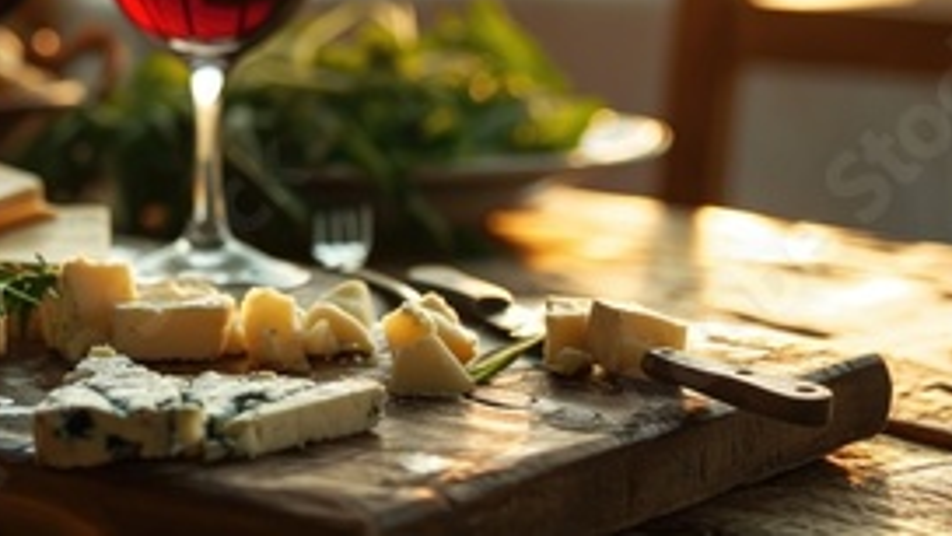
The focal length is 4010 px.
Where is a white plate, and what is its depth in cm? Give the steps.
Position in the image: (523, 169)
Edge pixels: (320, 194), (670, 138)
Size in pixels = √((670 - 320)² + (194 - 138)²) = 354 px
True size ≈ 15.9 cm
Distance from the camera = focal length × true size / size in pixels = 4010 × 15.9 / 354 = 180.1 cm
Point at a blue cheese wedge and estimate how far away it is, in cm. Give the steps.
Position in the image: (194, 415)
Edge pixels: (36, 418), (383, 408)
Size in pixels = √((383 - 36)² + (418 - 408)²) = 347 px
True size ≈ 11.0 cm
Distance from the camera = focal length × true size / size in pixels = 4010 × 11.0 / 347 = 127.1 cm
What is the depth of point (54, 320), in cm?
143.6
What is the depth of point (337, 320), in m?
1.420
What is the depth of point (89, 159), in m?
1.848
